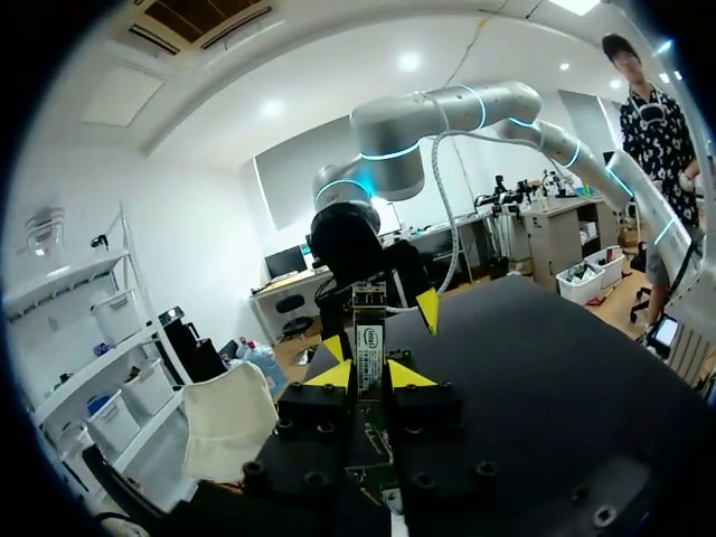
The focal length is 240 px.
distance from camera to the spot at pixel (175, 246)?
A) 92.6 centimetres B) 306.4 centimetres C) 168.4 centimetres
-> C) 168.4 centimetres
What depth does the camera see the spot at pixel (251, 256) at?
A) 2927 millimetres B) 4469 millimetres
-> A) 2927 millimetres
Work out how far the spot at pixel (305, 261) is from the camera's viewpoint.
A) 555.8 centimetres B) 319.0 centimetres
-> B) 319.0 centimetres
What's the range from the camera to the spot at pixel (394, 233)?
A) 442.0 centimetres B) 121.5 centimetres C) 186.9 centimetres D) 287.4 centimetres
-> D) 287.4 centimetres
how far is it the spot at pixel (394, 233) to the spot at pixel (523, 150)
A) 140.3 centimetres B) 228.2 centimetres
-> B) 228.2 centimetres
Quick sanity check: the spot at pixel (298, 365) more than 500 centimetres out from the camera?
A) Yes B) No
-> B) No
